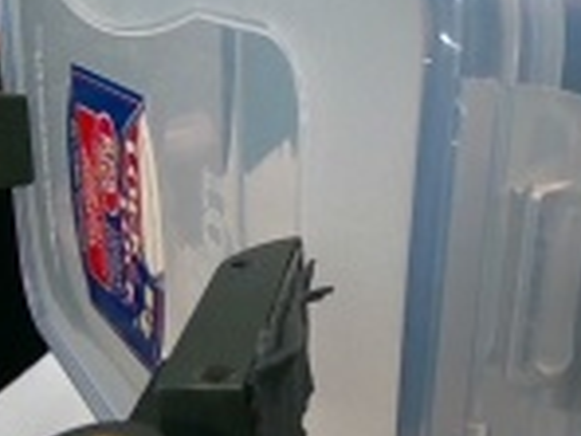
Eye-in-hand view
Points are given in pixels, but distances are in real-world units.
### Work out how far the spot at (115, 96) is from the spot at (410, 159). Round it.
~5 in

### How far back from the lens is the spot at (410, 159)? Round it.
~3 in

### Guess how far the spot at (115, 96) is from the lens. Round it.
~8 in

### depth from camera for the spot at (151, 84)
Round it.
~7 in

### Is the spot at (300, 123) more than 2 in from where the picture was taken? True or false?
True

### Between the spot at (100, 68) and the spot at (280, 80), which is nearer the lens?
The spot at (280, 80)

